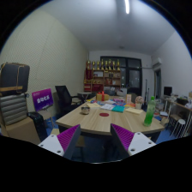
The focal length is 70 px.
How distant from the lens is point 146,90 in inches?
134.53

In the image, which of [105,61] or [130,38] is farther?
[105,61]

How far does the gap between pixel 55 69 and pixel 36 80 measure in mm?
668

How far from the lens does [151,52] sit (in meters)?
2.679

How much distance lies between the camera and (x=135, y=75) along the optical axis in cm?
350.6

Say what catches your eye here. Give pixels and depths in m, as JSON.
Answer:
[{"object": "green bottle", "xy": [149, 114], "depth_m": 0.398}, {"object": "worktop", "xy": [94, 122], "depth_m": 0.525}]

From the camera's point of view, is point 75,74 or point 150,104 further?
point 75,74

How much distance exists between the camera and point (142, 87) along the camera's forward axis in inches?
137.02

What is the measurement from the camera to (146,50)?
262.7 cm

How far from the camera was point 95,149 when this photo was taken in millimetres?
1053

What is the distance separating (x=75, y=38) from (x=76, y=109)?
9.443 feet

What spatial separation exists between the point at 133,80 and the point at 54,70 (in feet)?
11.821

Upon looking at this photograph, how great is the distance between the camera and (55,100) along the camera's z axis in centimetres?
183.4

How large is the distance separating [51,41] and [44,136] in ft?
6.726

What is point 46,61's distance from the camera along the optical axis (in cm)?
130.4

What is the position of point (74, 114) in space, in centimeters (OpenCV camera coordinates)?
(-20.1, 17.0, 64.1)

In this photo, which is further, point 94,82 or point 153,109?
point 94,82

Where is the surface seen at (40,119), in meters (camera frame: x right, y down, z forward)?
(-0.855, 0.368, 0.860)
